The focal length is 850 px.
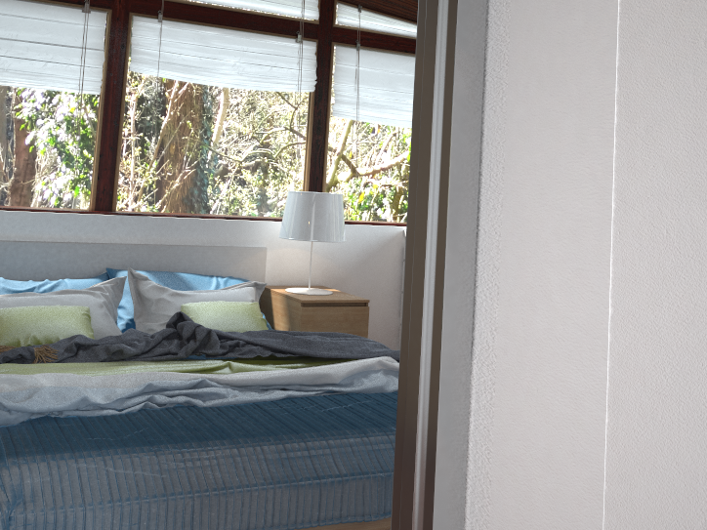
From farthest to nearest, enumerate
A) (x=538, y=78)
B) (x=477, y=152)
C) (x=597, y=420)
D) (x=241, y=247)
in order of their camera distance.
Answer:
(x=241, y=247) → (x=477, y=152) → (x=538, y=78) → (x=597, y=420)

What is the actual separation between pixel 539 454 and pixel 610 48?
460 millimetres

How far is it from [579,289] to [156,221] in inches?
168

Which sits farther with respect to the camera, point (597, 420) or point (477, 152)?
point (477, 152)

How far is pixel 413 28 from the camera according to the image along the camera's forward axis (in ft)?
19.0

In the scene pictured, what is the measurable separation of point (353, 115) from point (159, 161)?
1.35m

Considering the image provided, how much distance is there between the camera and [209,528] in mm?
2724

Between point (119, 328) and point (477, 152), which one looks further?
point (119, 328)

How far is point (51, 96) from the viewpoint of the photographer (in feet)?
15.5

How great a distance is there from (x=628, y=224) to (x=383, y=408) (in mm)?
2655

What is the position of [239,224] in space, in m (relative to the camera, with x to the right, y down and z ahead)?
(-0.69, -0.25, 5.23)

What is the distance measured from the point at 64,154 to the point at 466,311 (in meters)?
4.18

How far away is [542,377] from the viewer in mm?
1013

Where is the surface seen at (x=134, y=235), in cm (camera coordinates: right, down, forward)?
(-126, -17, 493)

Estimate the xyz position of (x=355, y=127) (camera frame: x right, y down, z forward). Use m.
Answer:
(0.02, -0.92, 5.70)

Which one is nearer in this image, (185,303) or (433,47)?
(433,47)

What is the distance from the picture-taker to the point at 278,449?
2.95m

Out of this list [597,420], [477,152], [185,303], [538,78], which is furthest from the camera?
[185,303]

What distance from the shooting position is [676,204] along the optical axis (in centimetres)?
84

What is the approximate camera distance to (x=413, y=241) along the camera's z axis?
1155 millimetres

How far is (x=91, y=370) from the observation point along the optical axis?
3.41m

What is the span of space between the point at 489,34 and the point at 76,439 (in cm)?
220

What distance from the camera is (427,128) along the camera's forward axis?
1111 mm
